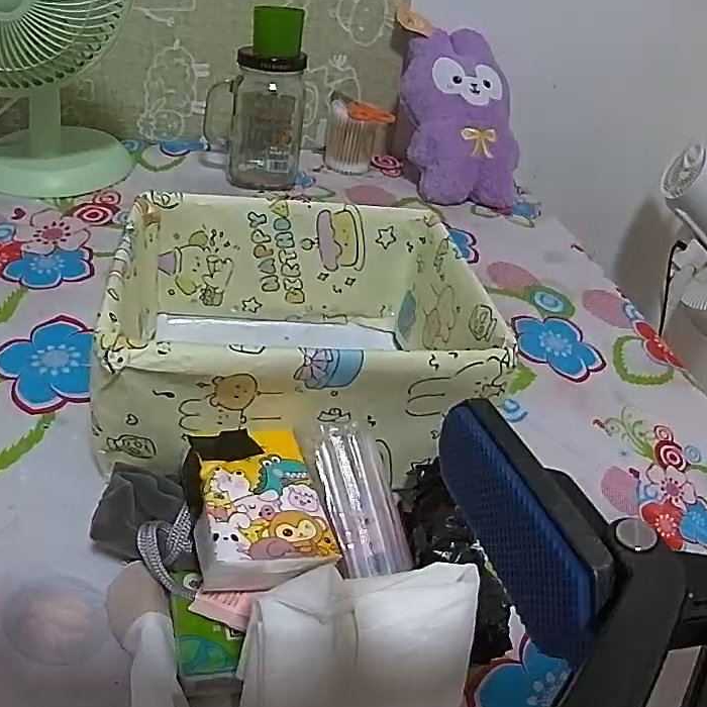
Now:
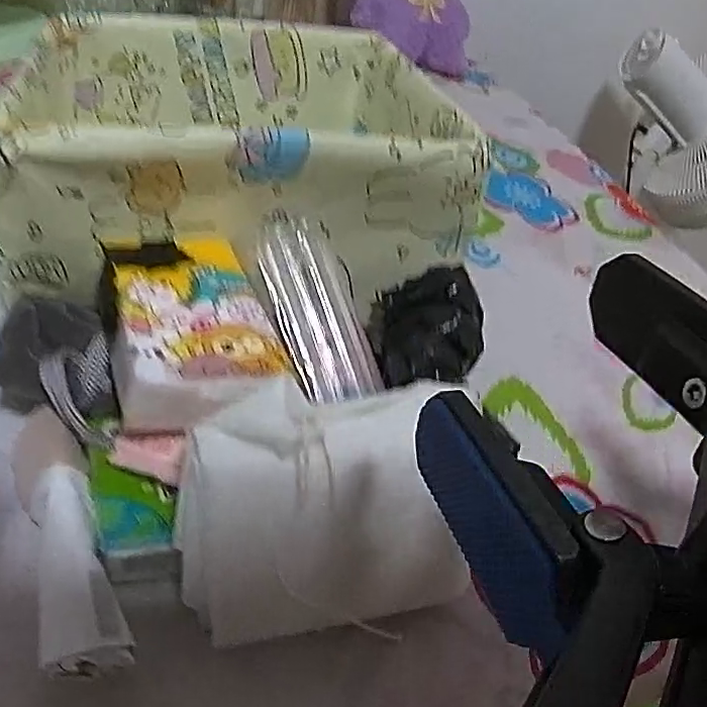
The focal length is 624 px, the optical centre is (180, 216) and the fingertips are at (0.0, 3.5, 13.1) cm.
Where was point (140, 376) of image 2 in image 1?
[219, 557]
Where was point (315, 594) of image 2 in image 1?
out of view
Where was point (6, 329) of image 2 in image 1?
[107, 500]
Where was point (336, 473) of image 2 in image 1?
[362, 634]
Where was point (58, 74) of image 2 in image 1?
[143, 249]
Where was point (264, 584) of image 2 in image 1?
out of view
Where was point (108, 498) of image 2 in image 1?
[187, 637]
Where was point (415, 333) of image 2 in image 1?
[440, 507]
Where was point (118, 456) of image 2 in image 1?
[196, 605]
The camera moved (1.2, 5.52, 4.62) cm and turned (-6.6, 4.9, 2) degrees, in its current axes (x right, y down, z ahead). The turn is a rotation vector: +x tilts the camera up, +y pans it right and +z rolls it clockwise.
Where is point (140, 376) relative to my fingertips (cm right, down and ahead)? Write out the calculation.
In image 1: (219, 557)
Lens distortion: too large to triangulate
Depth by eye ≈ 17.0 cm
Right of the camera = (x - centre x) · depth / focal length = (140 - 180) · 17.0 / 624 = -1.1 cm
Down from the camera = (y - centre y) · depth / focal length = (376 - 216) · 17.0 / 624 = 4.4 cm
From the fingertips = (right, down, depth) - fingertips = (-1.1, 4.4, 17.0) - (0.0, 3.5, 13.1) = (-1.1, 0.9, 3.9) cm
Would closing now pinch that exact spot? no
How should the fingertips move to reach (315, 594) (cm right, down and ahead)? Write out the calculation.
In image 1: out of view, so can't triangulate
Depth by eye ≈ 14.6 cm
Right of the camera ≈ 3.7 cm
Down from the camera ≈ 10.4 cm
From the fingertips = (right, down, depth) - fingertips = (3.7, 10.4, 14.6) - (0.0, 3.5, 13.1) = (3.7, 6.9, 1.5) cm
Would closing now pinch that exact spot? no
